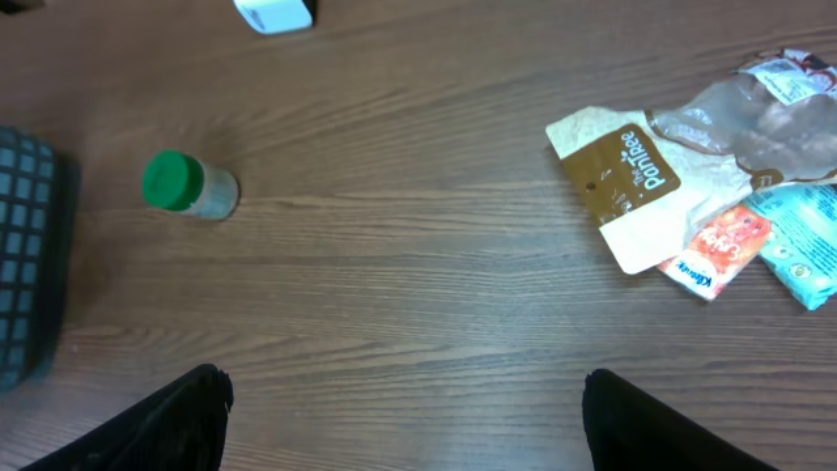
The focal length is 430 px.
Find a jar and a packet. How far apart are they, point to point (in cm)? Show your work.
Jar: at (190, 189), depth ≈ 45.9 cm
Packet: at (663, 168), depth ≈ 31.8 cm
Difference across the image ≈ 43.2 cm
Depth difference = 45.9 − 31.8 = 14.1 cm
Straight-line distance = √(difference across the image² + depth difference²) = √(43.2² + 14.1²) = 45.4 cm
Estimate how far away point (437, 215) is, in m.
0.448
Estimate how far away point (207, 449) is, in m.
0.081
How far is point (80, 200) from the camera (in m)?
0.624
